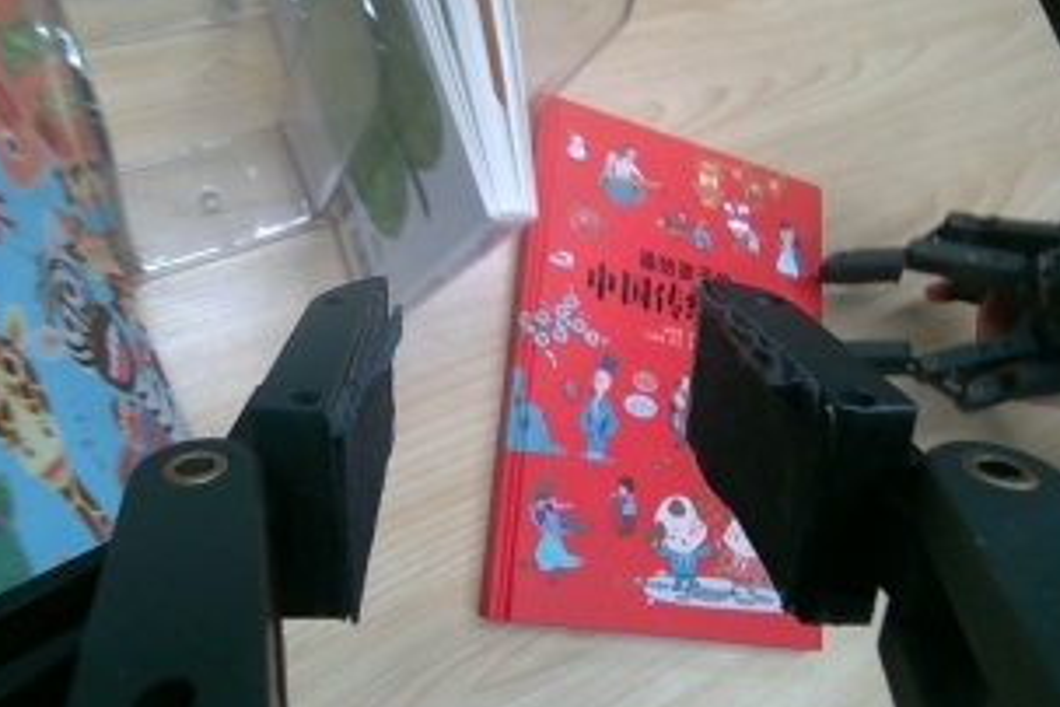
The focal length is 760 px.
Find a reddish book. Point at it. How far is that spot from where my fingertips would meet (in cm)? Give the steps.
Where the fingertips would meet: at (533, 379), depth ≈ 11.4 cm
Reddish book: at (620, 554), depth ≈ 33.5 cm
Ahead = object depth - fingertip depth = 33.5 - 11.4 = 22.1 cm
Right of the fingertips ≈ 5.8 cm
Down from the fingertips ≈ 9.2 cm
Straight-line distance = sqrt(ahead^2 + right^2 + down^2) = sqrt(22.1^2 + 5.8^2 + 9.2^2) = 24.6 cm
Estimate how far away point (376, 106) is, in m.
0.239
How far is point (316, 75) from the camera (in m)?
0.273
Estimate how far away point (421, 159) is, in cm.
23.4
